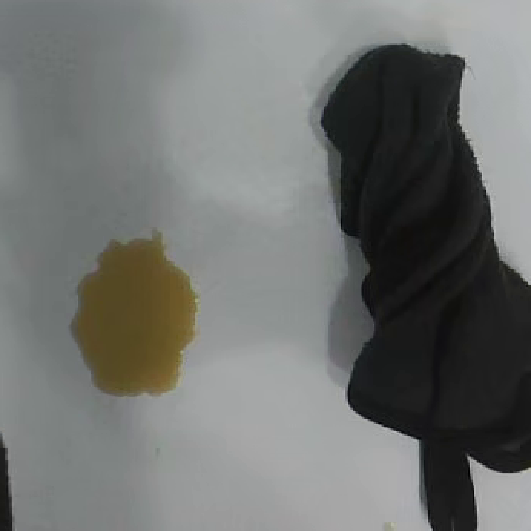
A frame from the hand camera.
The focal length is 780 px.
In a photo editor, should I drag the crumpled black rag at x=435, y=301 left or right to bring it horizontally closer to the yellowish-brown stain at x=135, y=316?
left

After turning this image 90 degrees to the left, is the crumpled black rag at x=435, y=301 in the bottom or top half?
top

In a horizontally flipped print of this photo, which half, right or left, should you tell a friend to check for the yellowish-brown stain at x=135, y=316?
right

